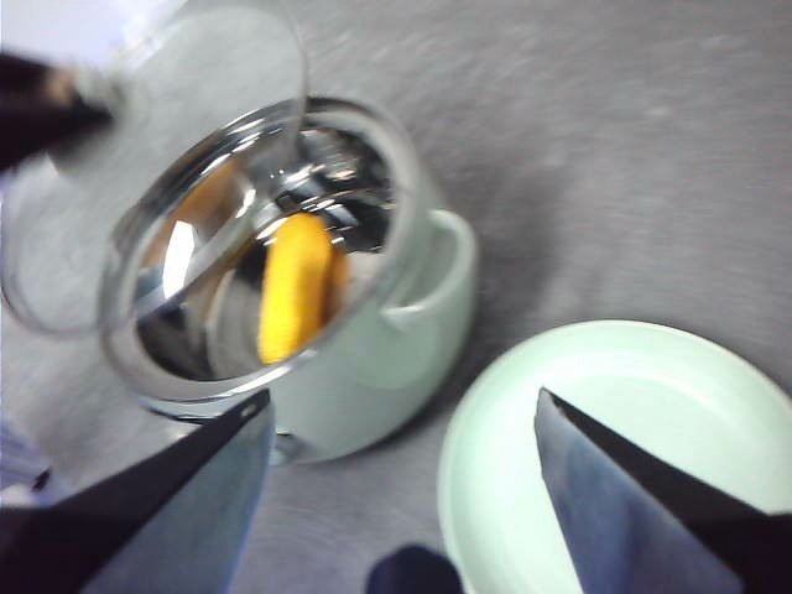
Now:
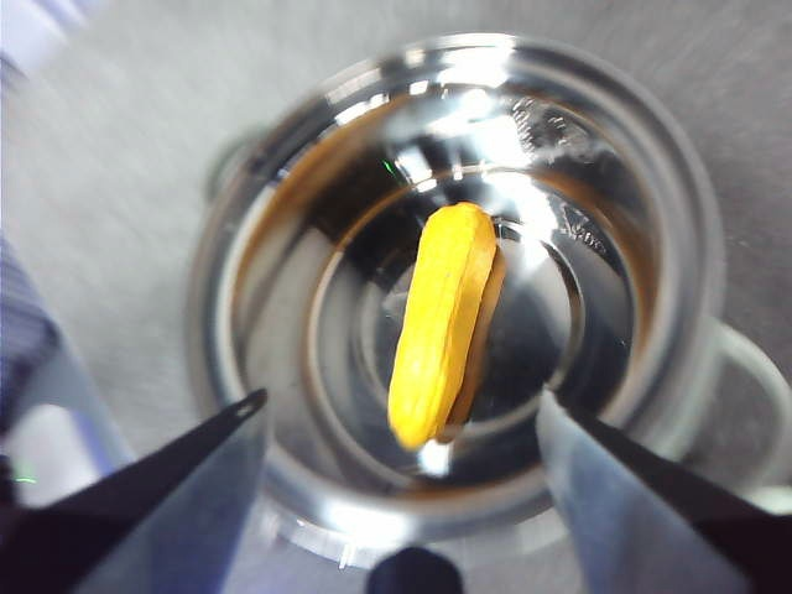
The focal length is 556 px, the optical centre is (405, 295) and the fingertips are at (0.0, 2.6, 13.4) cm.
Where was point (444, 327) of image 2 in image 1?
[291, 287]
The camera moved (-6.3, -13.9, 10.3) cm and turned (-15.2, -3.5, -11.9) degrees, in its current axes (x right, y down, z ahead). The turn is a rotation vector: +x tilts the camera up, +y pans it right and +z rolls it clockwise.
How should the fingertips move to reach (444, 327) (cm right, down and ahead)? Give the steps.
In image 1: (291, 287)
Lens distortion: small
Corrected for the turn = (291, 287) rotated by (15.2, 3.5, 11.9) degrees = (342, 116)
Parallax in y = 116 - 327 = -211 px
Pixels from centre = 116 - 295 = -179 px
Depth = (focal length * move down - pixels from centre * move ahead) / parallax = (556 * (-13.9) - (-179) * 10.3) / (-211) = (-7728.4 - (-1843.7)) / (-211) = -5884.7 / (-211) = 27.9 cm
Right of the camera = (x - centre x) * depth / focal length = (444 - 405) * 27.9 / 556 = 2.0 cm
Down from the camera = (y - centre y) * depth / focal length = (327 - 295) * 27.9 / 556 = 1.6 cm
Offset = (right, down, depth) - fingertips = (2.0, 1.6, 27.9) - (0.0, 2.6, 13.4) = (2.0, -1.0, 14.5) cm
Would the fingertips close on that exact spot? no
